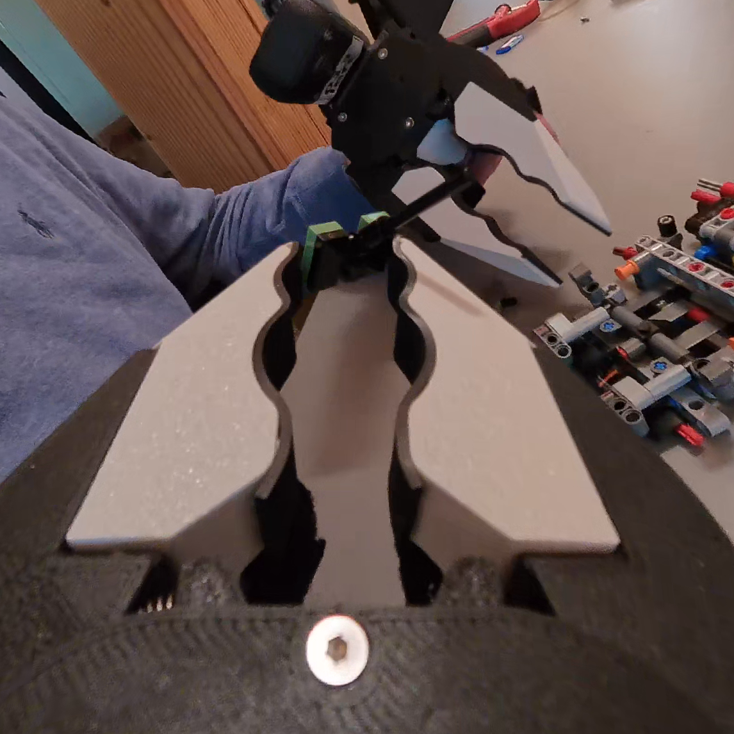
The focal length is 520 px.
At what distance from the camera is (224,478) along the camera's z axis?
7.2 centimetres

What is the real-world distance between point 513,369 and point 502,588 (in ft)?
0.118

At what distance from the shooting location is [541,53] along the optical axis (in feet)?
1.816

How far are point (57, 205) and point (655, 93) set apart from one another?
17.38 inches

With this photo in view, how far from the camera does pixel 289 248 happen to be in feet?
0.399

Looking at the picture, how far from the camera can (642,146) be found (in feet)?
1.127

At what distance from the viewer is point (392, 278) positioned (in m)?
0.127

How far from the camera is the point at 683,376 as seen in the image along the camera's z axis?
206 millimetres

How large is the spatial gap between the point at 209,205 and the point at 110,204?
0.102 m

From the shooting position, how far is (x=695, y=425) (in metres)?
0.210

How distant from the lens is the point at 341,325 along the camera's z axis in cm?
38.4

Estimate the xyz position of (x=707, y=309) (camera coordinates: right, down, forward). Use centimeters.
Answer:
(14.6, -2.7, 22.8)

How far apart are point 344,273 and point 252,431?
63 mm

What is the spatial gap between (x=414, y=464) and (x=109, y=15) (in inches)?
27.33

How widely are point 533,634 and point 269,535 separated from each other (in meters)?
0.039

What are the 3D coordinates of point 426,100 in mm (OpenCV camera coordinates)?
(31, -142, 257)

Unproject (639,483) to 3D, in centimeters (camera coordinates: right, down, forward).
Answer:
(3.7, 1.5, 7.5)

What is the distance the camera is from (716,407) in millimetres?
211
